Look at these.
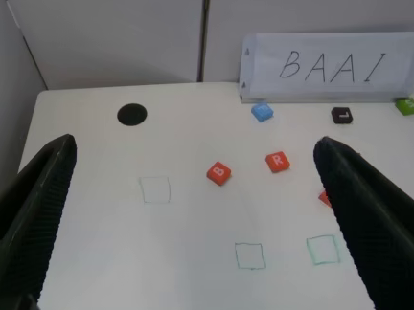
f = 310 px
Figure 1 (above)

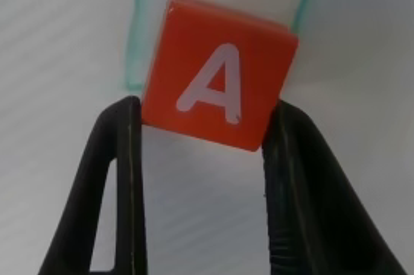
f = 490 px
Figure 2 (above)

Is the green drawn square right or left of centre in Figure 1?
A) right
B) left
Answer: A) right
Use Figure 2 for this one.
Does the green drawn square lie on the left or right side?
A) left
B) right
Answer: A) left
